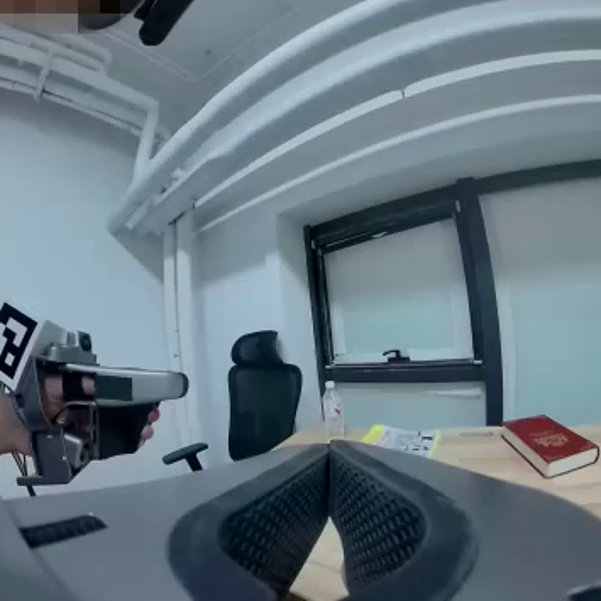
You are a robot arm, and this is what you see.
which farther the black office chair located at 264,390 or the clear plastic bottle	black office chair
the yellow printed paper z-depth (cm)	78.2
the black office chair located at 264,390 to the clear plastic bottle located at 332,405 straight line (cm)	48.1
